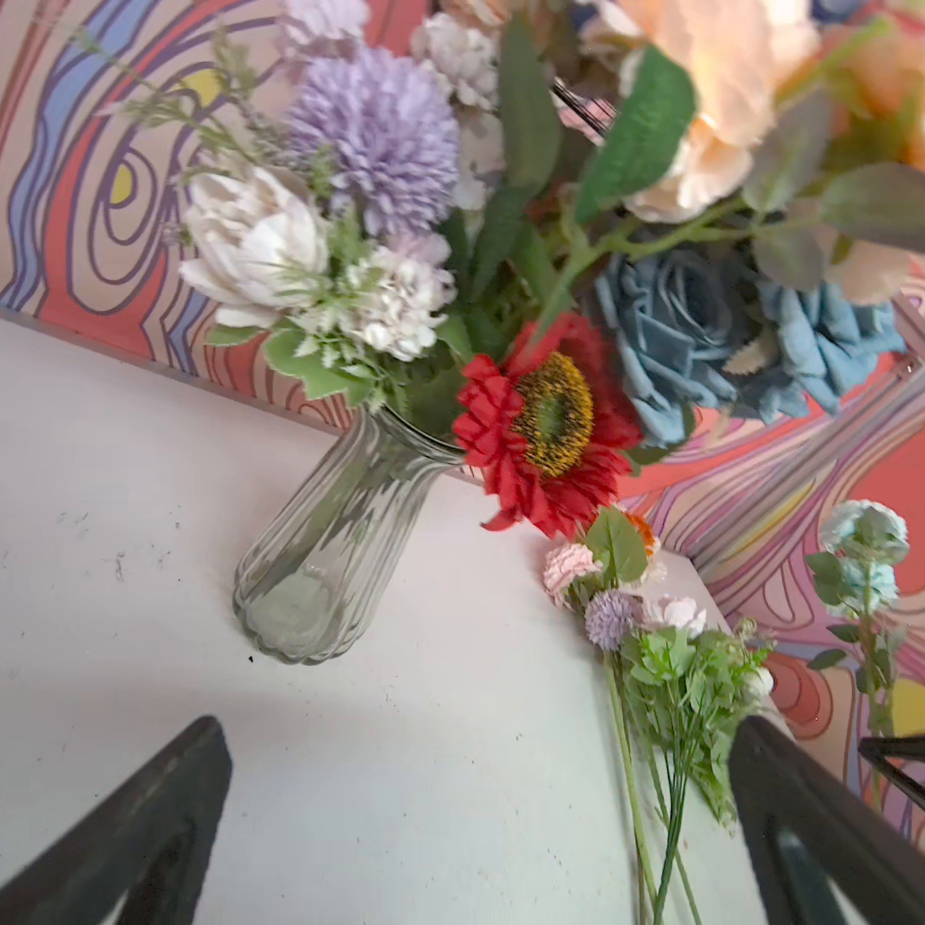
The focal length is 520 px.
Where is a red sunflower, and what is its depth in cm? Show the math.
Position in the image: (548, 425)
Endpoints: (516, 340), (580, 532)
Apparent size = sqrt((580 - 516)^2 + (532 - 340)^2) = 202 px
Physical size ≈ 7.8 cm
Distance = focal length * physical size / apparent size = 520 * 7.8 / 202 = 20.1 cm
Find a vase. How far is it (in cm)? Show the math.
Position in the image: (317, 566)
Endpoints: (285, 506), (393, 568)
Apparent size = sqrt((393 - 285)^2 + (568 - 506)^2) = 125 px
Physical size ≈ 8.0 cm
Distance = focal length * physical size / apparent size = 520 * 8.0 / 125 = 33.3 cm
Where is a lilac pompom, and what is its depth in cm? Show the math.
Position in the image: (374, 110)
Endpoints: (335, 174), (439, 91)
Apparent size = sqrt((439 - 335)^2 + (174 - 91)^2) = 133 px
Physical size ≈ 4.8 cm
Distance = focal length * physical size / apparent size = 520 * 4.8 / 133 = 18.8 cm
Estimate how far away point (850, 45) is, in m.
0.131
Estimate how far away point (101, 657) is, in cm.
30.8
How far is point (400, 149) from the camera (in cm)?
18.3
